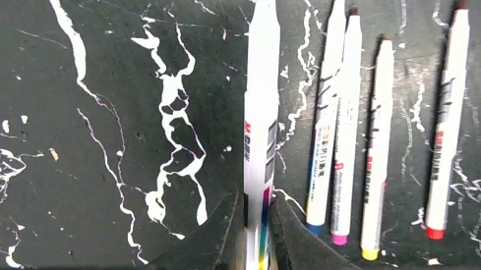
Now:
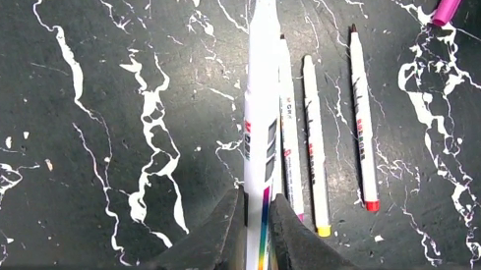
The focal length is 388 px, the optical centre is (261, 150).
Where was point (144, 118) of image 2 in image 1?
[162, 108]
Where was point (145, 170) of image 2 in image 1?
[164, 168]
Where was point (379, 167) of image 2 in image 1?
[453, 186]
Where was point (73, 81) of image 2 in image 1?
[73, 57]
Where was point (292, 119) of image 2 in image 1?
[352, 125]
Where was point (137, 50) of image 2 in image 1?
[153, 19]
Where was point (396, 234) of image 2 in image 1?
[457, 259]
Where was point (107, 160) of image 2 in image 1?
[120, 154]
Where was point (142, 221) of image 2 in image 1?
[160, 221]
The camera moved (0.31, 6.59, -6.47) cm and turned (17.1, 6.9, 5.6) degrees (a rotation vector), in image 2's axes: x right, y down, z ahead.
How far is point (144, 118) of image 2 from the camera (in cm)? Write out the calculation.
In image 1: (162, 108)
Lens distortion: small
Without the rotation = (162, 108) rotated by (-17.1, -6.9, -5.6) degrees = (110, 238)
Shift in y = 238 - 118 = 120 px
Pixels from centre = 238 - 150 = 88 px
Depth = (focal length × move down - pixels from centre × move ahead) / shift = (388 × 6.59 - 88 × (-6.47)) / 120 = (2556.92 - (-569.36)) / 120 = 3126.28 / 120 = 26.1 cm
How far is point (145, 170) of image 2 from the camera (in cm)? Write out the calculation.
In image 1: (164, 168)
Lens distortion: small
Without the rotation = (164, 168) rotated by (-17.1, -6.9, -5.6) degrees = (112, 306)
Shift in y = 306 - 170 = 136 px
Pixels from centre = 306 - 150 = 156 px
Depth = (focal length × move down - pixels from centre × move ahead) / shift = (388 × 6.59 - 156 × (-6.47)) / 136 = (2556.92 - (-1009.32)) / 136 = 3566.24 / 136 = 26.2 cm
